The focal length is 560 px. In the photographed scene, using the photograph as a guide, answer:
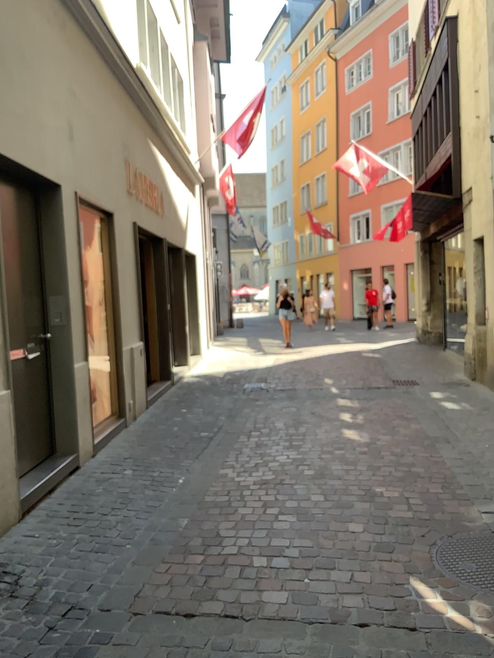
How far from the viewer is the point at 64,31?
4.73m

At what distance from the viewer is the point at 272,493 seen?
386 centimetres

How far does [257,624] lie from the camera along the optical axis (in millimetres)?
2348

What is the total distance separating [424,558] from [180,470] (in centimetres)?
216

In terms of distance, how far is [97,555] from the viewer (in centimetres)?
306

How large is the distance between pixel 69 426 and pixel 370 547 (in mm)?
2688

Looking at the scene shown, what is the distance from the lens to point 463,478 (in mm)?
4086

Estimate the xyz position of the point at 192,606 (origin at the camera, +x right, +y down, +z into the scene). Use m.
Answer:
(-0.25, 1.26, 2.51)

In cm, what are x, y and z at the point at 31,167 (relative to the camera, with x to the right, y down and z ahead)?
(-151, -111, 387)

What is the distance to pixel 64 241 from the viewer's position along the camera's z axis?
446cm

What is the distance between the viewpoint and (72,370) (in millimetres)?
4602

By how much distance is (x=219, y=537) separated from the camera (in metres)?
3.20

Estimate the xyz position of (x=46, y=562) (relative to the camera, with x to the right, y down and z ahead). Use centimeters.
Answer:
(-108, 126, 297)

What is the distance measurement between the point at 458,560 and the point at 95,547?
197 cm

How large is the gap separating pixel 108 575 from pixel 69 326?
7.44ft

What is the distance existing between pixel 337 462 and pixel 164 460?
4.80 ft

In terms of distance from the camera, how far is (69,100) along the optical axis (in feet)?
15.6
